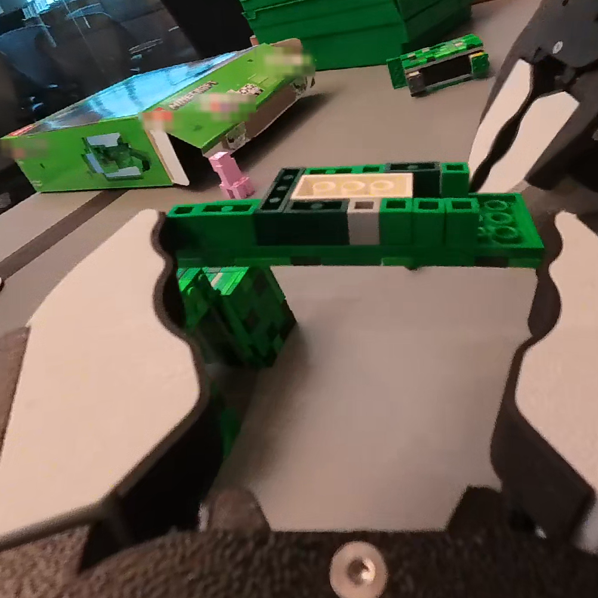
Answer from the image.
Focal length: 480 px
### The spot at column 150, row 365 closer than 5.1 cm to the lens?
No.

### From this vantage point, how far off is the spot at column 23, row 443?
Roughly 7.4 cm from the viewpoint.

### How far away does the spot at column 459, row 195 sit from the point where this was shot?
Around 13.0 cm.

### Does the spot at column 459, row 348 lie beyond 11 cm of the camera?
Yes.

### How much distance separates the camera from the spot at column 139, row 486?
6.9 cm from the camera.

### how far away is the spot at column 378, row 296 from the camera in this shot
Looks like 25.3 cm.

